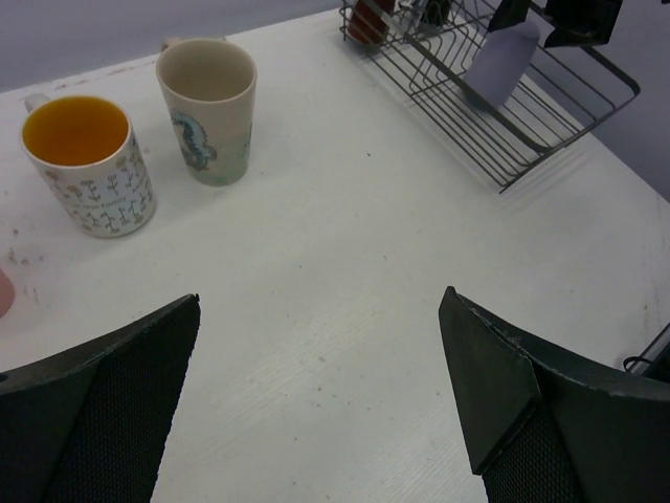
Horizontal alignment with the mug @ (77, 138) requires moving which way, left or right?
Left
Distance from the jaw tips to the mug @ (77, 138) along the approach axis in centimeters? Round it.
26 cm
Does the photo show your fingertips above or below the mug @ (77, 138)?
Below
